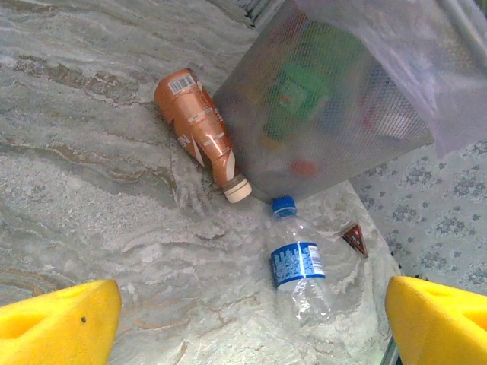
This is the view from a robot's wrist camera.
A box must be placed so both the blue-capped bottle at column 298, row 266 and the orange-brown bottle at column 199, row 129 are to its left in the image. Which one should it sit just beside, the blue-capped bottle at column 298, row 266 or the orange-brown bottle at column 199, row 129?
The blue-capped bottle

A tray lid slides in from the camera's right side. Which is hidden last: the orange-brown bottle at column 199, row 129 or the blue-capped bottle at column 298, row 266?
The orange-brown bottle

